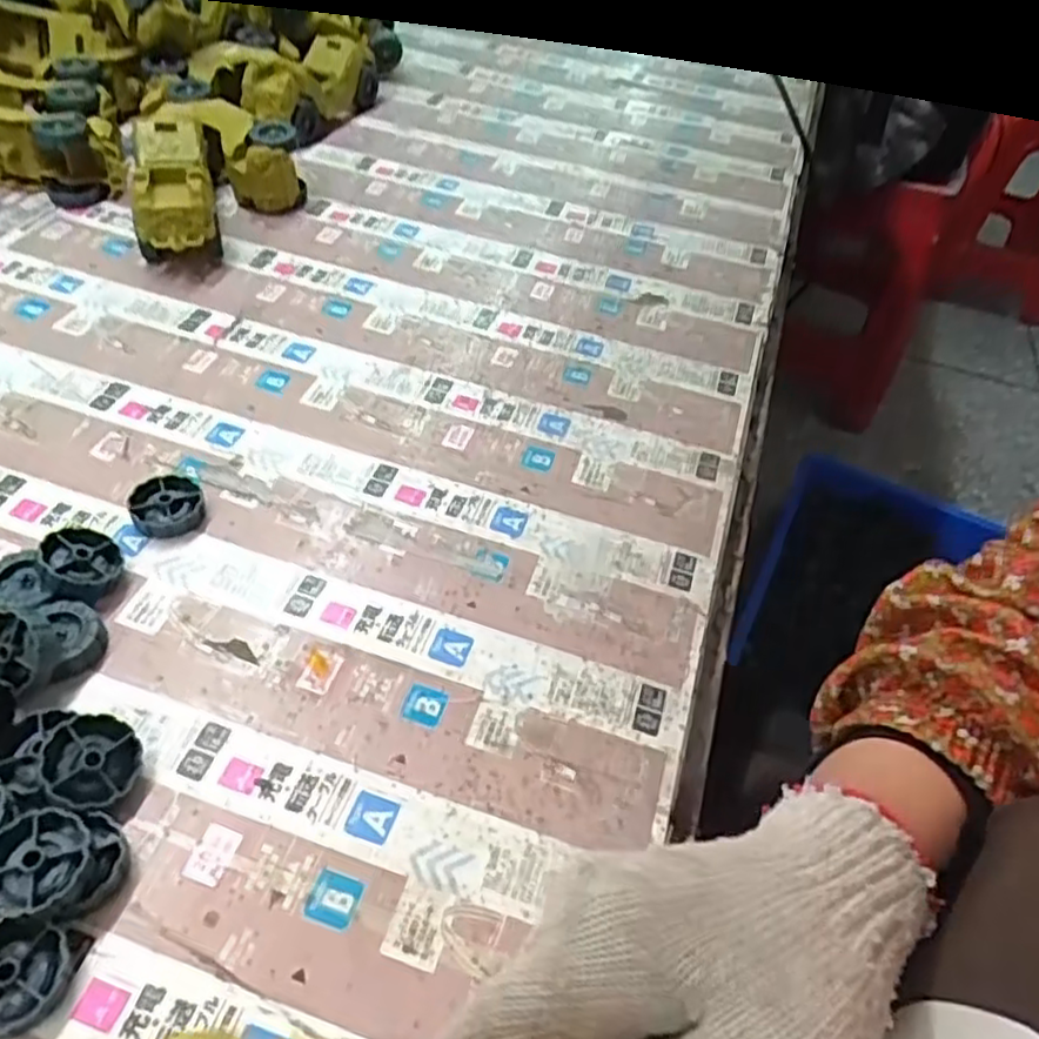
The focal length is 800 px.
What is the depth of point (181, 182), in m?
0.590
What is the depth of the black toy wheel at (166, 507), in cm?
45.4
